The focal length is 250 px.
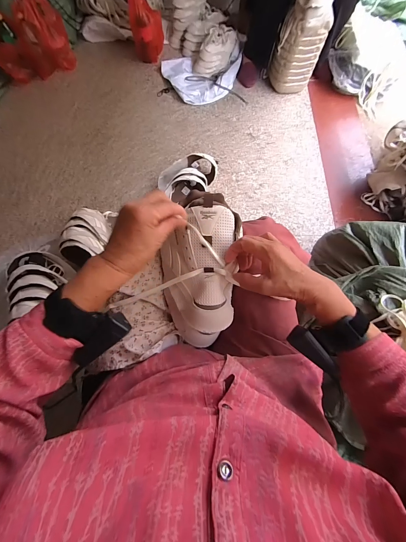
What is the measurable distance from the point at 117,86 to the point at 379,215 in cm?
134.1

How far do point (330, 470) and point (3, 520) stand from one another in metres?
0.233

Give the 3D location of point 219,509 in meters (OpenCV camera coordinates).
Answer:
(0.011, 0.170, 0.192)

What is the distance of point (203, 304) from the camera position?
1.264 feet

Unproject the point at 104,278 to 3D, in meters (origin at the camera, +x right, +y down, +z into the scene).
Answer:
(-0.115, 0.007, 0.283)

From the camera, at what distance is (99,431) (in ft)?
0.677

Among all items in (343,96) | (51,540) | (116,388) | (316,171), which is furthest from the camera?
(343,96)

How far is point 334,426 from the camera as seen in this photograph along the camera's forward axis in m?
0.583

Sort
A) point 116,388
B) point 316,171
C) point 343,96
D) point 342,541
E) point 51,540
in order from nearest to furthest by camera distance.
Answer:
point 51,540
point 342,541
point 116,388
point 316,171
point 343,96

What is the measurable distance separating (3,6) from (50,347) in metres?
1.657

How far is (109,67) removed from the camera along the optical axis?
1234 millimetres

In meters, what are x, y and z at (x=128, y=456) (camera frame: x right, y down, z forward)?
(-0.061, 0.146, 0.207)

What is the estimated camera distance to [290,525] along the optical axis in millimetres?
190

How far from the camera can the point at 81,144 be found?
3.482 feet

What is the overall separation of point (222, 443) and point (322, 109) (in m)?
1.478

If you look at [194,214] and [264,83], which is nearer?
[194,214]

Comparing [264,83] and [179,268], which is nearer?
[179,268]

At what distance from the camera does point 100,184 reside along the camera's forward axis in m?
1.000

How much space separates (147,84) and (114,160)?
498 millimetres

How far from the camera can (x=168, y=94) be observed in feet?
3.854

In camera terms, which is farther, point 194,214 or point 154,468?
point 194,214

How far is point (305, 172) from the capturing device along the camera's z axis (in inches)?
41.10

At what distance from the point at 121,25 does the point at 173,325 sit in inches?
69.16
